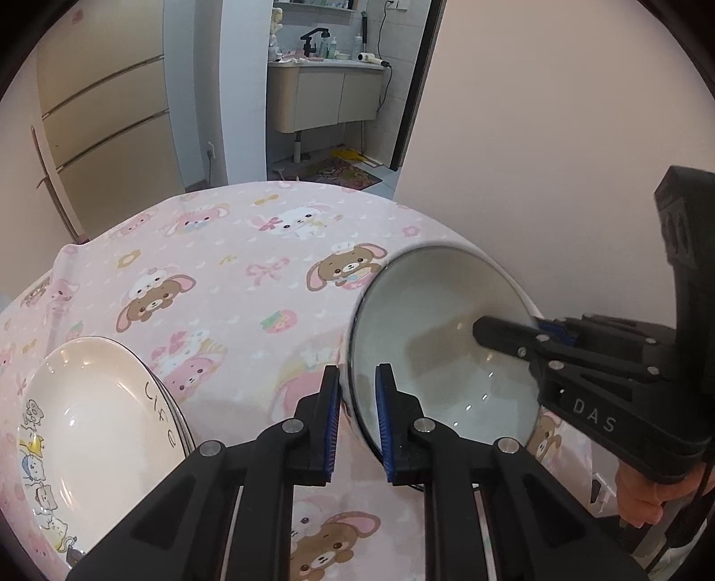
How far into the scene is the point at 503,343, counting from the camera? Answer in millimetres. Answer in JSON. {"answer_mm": 125}
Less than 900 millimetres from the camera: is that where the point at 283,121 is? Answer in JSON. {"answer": false}
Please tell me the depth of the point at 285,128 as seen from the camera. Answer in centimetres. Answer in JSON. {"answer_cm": 124.8}
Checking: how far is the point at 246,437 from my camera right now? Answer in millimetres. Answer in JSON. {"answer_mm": 168}
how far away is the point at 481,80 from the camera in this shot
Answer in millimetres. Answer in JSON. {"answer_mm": 280}
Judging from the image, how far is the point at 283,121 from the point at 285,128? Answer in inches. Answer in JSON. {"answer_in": 1.8}
